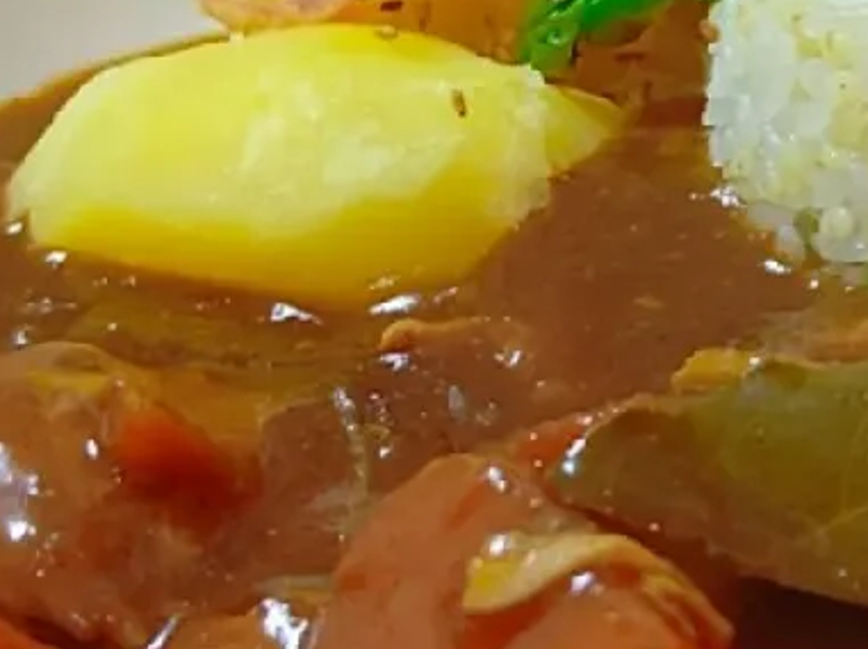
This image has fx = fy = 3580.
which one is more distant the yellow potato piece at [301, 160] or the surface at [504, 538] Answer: The yellow potato piece at [301, 160].
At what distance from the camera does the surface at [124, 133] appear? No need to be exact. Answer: 0.32 metres.
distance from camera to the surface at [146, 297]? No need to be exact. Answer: 0.31 metres.
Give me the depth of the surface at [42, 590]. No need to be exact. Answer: 0.27 metres.
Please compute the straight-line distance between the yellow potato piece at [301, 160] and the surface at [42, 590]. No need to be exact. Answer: 0.05 metres.
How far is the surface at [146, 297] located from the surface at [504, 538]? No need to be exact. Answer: 0.06 metres.
